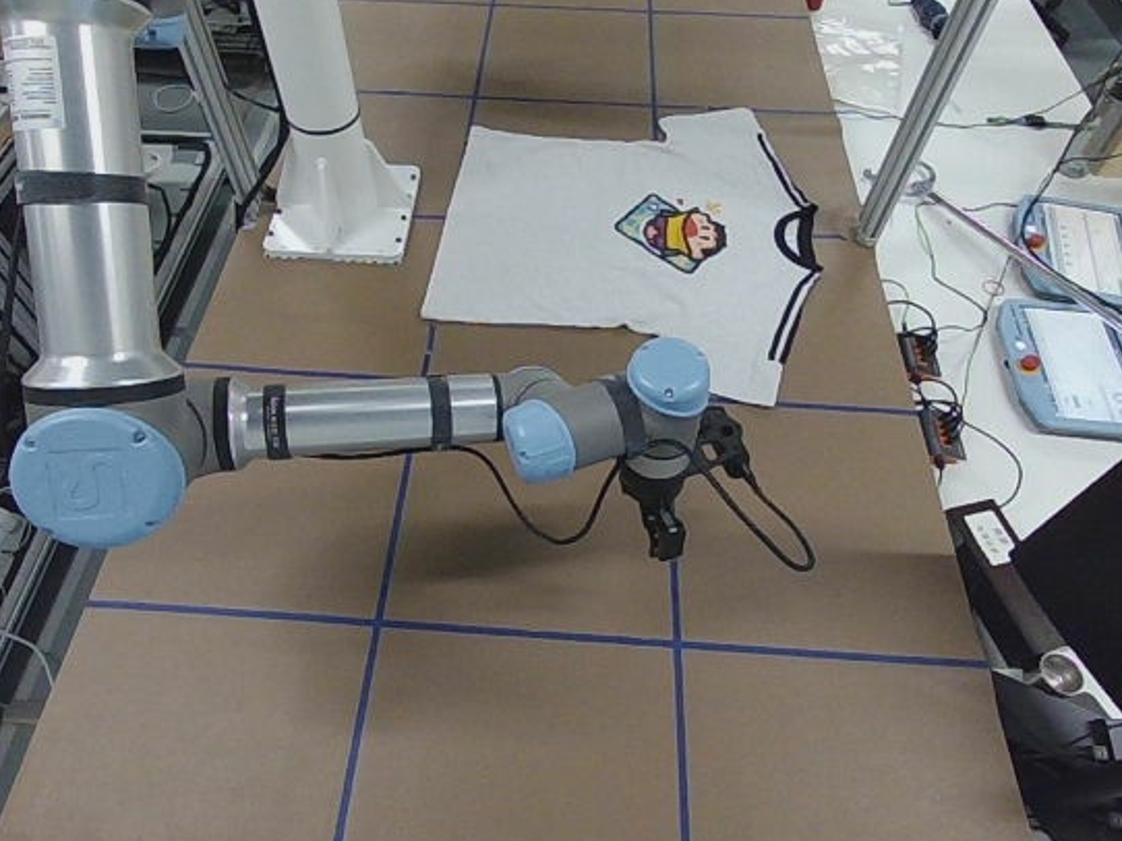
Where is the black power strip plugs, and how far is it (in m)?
(942, 427), 1.292 m
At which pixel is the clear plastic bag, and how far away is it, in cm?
(870, 65), 197.1 cm
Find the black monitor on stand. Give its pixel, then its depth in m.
(1094, 728), 0.996 m
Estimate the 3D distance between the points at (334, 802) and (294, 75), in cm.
103.3
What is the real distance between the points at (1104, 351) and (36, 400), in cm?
166.2
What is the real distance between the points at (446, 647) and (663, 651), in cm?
28.6
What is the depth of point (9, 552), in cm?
185.9
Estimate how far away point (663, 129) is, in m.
1.65
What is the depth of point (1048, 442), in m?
1.31
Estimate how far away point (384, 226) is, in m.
1.45
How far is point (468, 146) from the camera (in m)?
1.62
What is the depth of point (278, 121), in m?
1.29
